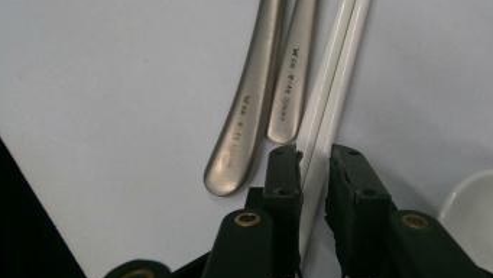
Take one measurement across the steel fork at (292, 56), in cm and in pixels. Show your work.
True size: about 1.1 cm
Endpoints: (283, 55), (308, 59)
Size in pixels = sqrt((308 - 283)^2 + (59 - 55)^2) = 25 px
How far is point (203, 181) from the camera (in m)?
0.125
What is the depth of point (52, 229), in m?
0.134
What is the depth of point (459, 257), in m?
0.054
